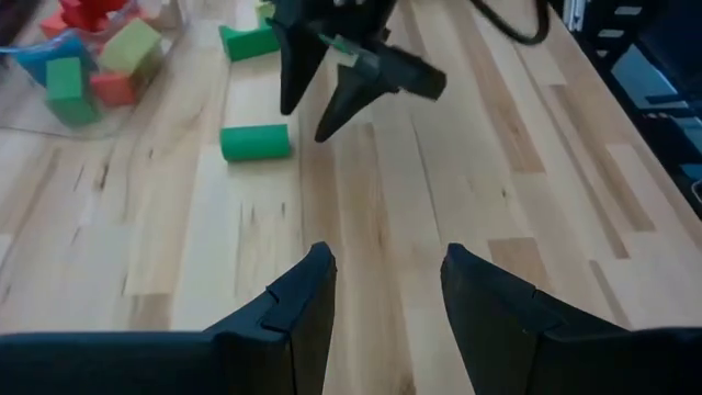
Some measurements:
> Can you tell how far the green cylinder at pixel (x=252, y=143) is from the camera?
328 millimetres.
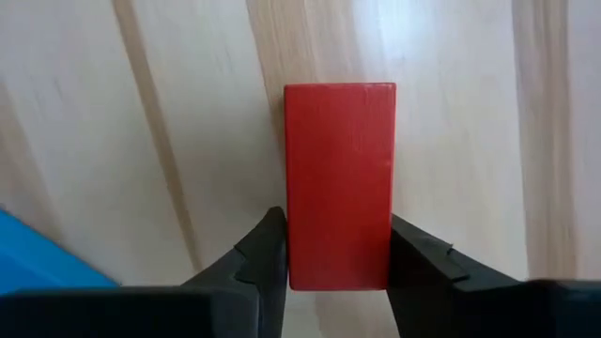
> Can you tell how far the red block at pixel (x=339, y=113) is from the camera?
76 millimetres.
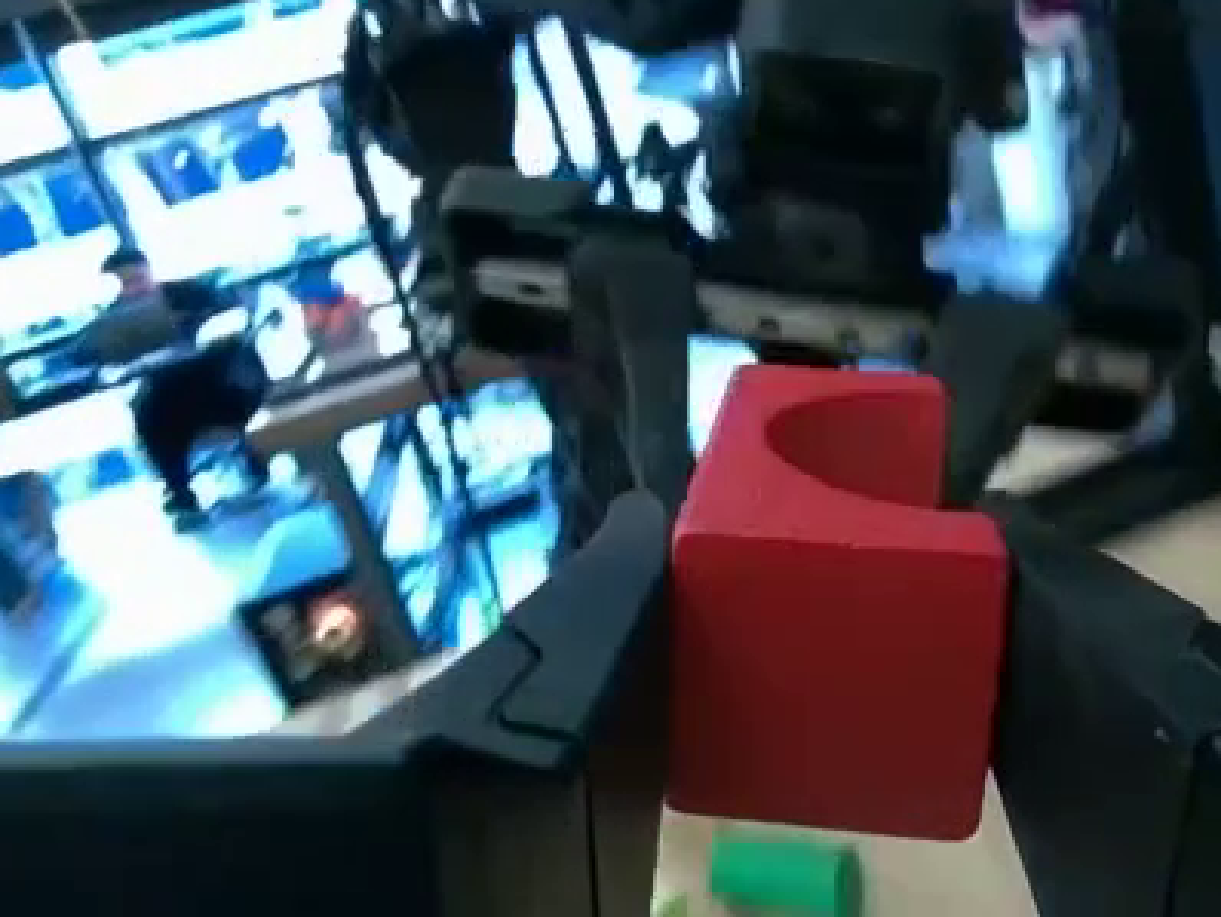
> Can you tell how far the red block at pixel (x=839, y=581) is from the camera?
85 millimetres.
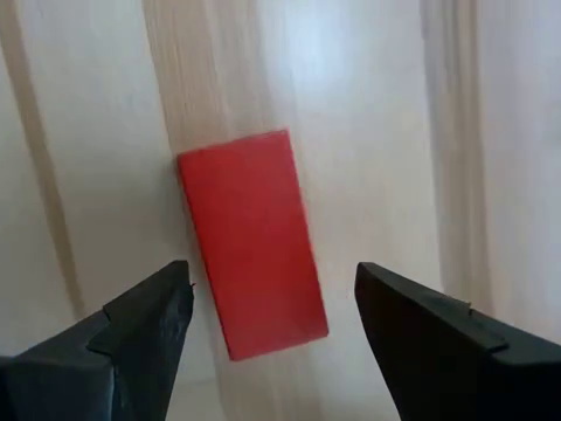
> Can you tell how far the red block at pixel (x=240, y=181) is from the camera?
96 millimetres.
